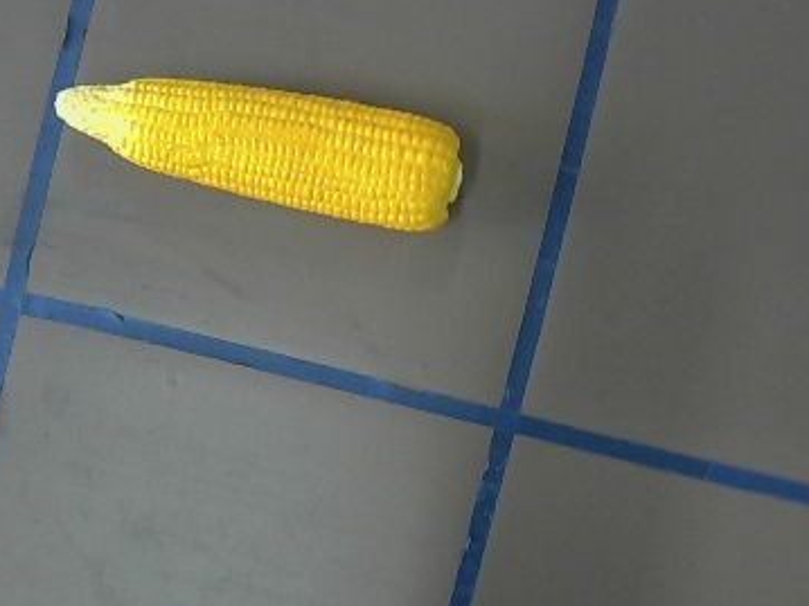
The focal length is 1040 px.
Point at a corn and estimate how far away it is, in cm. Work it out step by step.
Location: (305, 152)
Endpoints: (57, 99), (458, 183)
Apparent size = sqrt((458 - 57)^2 + (183 - 99)^2) = 410 px
Physical size: about 18.3 cm
Depth = focal length * physical size / apparent size = 1040 * 18.3 / 410 = 46.4 cm
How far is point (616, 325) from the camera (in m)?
0.491
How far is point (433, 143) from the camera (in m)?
0.450
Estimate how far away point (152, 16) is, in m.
0.491
